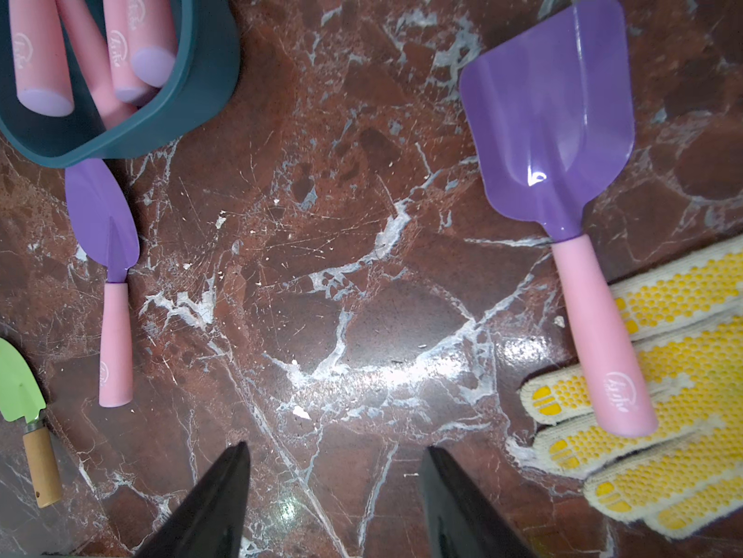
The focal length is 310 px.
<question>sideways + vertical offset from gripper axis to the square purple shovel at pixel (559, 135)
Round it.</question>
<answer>right 5 inches; up 3 inches</answer>
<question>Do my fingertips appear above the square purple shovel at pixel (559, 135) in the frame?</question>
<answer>no</answer>
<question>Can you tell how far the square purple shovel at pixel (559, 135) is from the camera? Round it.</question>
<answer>about 7 inches</answer>
